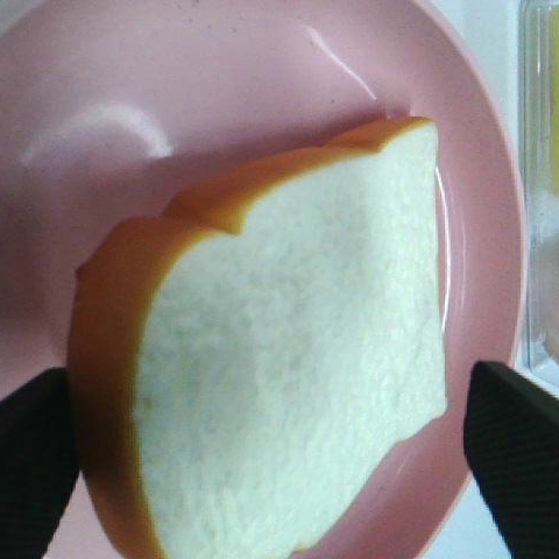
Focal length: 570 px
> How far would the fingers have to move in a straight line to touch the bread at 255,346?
1.6 cm.
